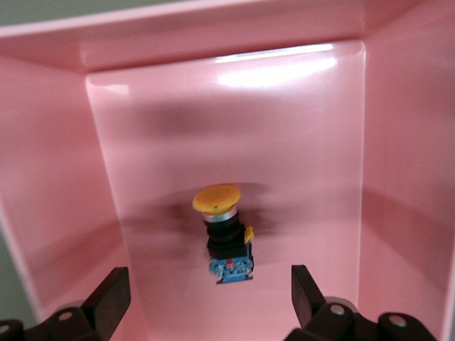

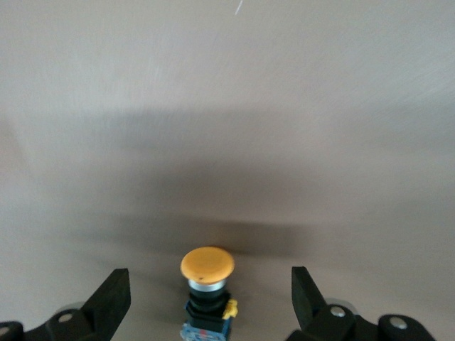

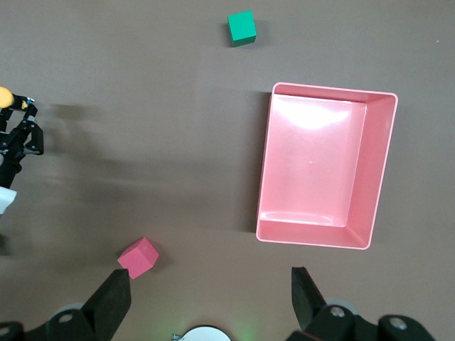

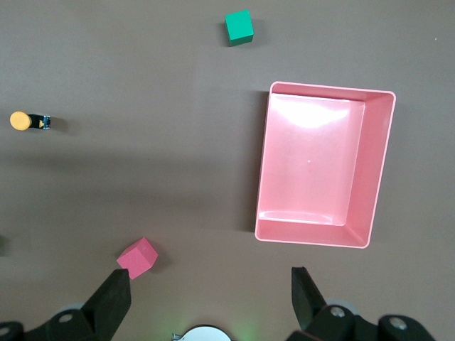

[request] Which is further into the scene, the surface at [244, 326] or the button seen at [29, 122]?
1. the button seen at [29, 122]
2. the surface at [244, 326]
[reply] 2. the surface at [244, 326]
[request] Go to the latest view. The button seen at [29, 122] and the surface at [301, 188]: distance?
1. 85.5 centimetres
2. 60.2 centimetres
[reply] 2. 60.2 centimetres
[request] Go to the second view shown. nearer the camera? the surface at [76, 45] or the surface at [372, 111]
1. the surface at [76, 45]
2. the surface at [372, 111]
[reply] 2. the surface at [372, 111]
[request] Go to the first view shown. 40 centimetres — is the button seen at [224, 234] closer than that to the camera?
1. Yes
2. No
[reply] 1. Yes
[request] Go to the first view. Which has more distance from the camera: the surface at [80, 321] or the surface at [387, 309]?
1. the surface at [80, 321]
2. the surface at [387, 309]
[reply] 2. the surface at [387, 309]
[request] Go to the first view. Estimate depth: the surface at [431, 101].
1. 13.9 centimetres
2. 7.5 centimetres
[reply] 1. 13.9 centimetres
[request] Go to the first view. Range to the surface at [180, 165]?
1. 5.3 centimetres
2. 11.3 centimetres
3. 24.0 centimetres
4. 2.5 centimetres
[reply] 3. 24.0 centimetres
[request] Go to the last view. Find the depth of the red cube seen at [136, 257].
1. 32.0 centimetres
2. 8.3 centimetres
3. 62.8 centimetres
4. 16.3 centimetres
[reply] 3. 62.8 centimetres
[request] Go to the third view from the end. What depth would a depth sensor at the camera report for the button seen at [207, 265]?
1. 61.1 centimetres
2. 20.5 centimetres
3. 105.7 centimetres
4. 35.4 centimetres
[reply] 2. 20.5 centimetres
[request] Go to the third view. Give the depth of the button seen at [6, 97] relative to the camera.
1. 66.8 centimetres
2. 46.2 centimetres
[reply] 2. 46.2 centimetres
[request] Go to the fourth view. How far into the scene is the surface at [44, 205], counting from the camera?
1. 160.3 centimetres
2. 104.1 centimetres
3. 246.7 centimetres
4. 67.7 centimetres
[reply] 4. 67.7 centimetres
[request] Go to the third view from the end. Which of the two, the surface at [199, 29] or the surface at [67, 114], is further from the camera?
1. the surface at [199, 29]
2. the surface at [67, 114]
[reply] 2. the surface at [67, 114]
